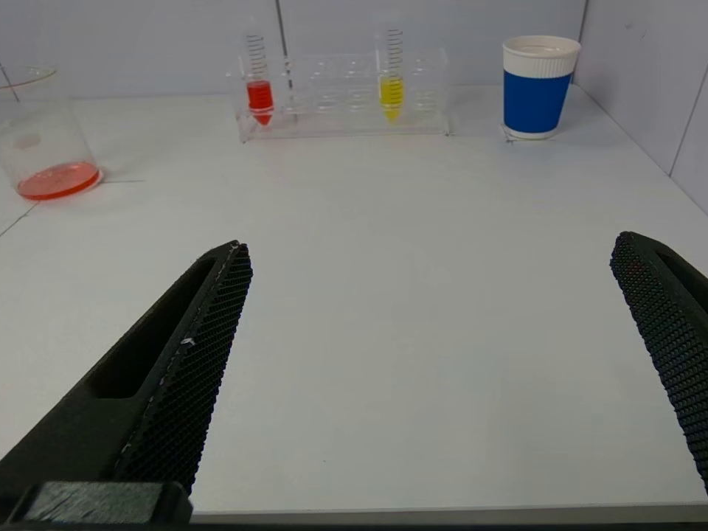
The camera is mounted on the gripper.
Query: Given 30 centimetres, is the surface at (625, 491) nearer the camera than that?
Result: Yes
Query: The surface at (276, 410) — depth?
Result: That's 26.1 centimetres.
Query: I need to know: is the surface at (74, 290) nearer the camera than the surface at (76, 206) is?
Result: Yes
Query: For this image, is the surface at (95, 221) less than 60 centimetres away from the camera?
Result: Yes
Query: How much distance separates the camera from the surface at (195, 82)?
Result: Maybe 70.2 centimetres.
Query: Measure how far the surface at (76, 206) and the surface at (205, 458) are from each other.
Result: It's about 32.3 centimetres.
